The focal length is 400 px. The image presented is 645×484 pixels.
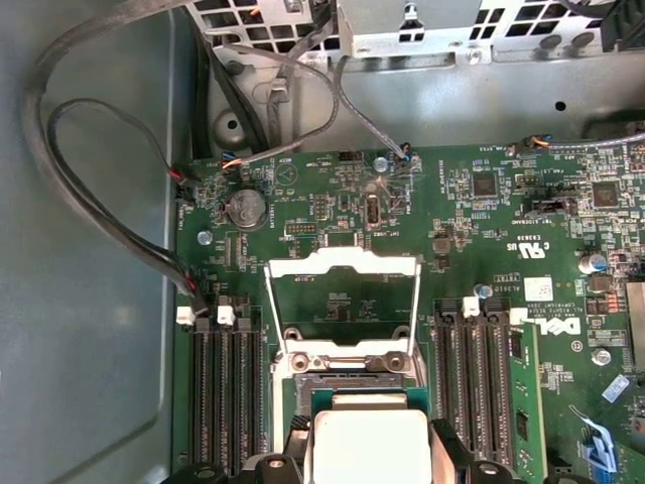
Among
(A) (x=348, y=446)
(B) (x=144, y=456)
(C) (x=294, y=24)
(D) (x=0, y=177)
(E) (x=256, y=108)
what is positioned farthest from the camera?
(E) (x=256, y=108)

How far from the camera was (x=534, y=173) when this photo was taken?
0.658 ft

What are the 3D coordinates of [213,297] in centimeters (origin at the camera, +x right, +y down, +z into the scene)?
(-5.7, 2.7, 20.9)

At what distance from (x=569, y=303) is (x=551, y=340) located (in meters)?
0.020

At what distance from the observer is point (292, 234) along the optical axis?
209 millimetres

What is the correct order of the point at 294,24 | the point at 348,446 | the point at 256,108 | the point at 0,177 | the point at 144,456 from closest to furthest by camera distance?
1. the point at 0,177
2. the point at 348,446
3. the point at 144,456
4. the point at 294,24
5. the point at 256,108

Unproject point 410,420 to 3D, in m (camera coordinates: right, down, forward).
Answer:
(0.032, 0.064, 0.146)

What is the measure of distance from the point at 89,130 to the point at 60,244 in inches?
1.78

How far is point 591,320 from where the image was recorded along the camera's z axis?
190 millimetres

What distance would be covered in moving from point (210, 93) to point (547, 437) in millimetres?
258

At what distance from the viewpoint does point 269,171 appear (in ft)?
0.704

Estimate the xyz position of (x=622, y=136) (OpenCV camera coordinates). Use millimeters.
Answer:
(147, -54, 195)

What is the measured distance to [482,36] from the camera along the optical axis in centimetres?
21.4

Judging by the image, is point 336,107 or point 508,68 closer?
point 336,107

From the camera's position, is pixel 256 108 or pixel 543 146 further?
pixel 256 108

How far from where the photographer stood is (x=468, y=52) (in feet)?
0.735

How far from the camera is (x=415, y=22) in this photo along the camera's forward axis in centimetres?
13.0

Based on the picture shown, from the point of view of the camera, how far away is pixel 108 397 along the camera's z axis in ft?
0.519

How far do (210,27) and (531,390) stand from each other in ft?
0.749

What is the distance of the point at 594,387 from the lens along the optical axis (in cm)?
18.7

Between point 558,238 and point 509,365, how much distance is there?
0.219 ft

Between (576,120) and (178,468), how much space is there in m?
0.278

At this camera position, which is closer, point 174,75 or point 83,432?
point 83,432
